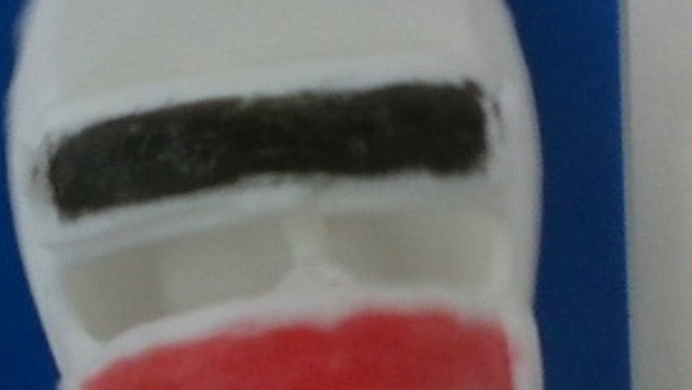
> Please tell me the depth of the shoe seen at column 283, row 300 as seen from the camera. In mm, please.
Roughly 91 millimeters.
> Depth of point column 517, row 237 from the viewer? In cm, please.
13.2 centimeters from the camera.
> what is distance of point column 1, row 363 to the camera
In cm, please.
That's 12.8 centimeters.
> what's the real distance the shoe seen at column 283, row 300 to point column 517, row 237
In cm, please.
4.8 centimeters
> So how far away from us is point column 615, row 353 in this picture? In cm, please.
I'd estimate 14.2 centimeters.
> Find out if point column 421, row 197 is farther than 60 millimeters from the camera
yep
